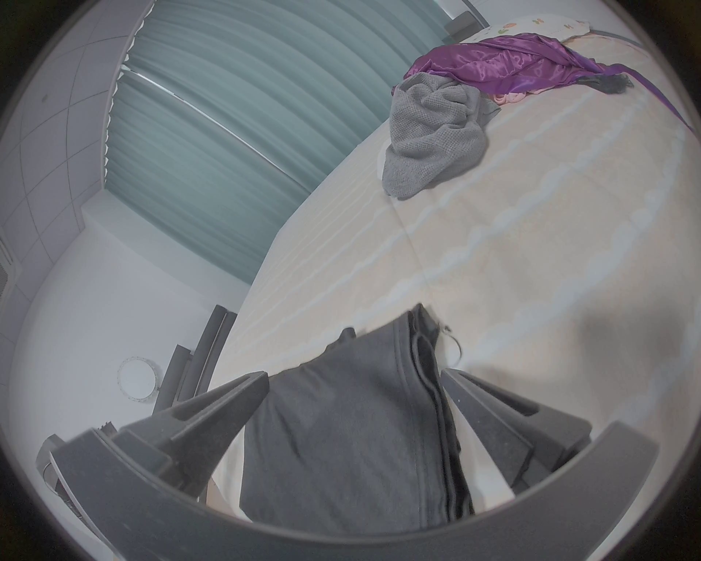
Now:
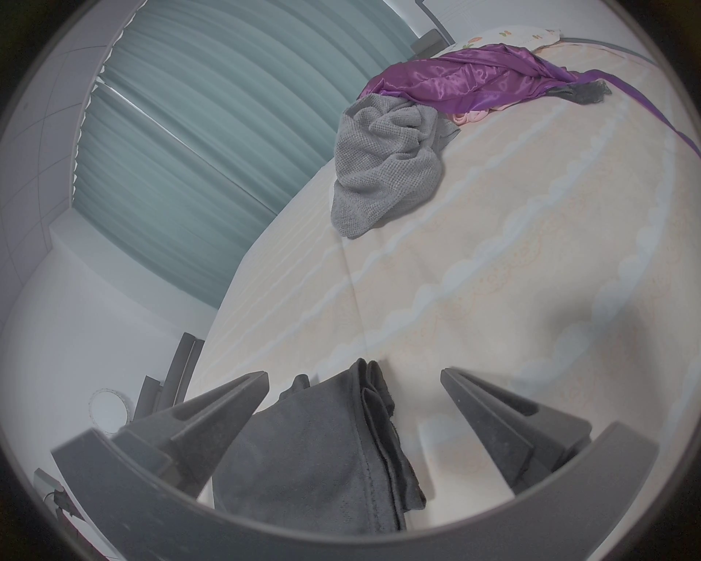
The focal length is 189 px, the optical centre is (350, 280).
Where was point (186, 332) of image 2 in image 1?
[218, 305]
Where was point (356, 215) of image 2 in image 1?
[409, 177]
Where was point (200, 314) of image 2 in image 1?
[233, 288]
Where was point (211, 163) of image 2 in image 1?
[247, 143]
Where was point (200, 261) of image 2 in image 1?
[235, 238]
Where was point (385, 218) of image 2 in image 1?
[436, 180]
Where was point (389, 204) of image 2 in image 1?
[442, 165]
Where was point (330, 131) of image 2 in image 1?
[367, 111]
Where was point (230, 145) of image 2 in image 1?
[266, 124]
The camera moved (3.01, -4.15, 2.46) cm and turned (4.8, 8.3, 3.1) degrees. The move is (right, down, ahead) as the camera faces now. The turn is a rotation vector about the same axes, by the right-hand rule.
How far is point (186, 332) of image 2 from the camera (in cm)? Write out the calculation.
Same point in image 1: (218, 305)
Lens distortion: too large to triangulate
Estimated depth ~ 175.1 cm
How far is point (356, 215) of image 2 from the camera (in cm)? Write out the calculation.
Same point in image 1: (409, 177)
Lens distortion: too large to triangulate
Estimated depth ~ 22.0 cm
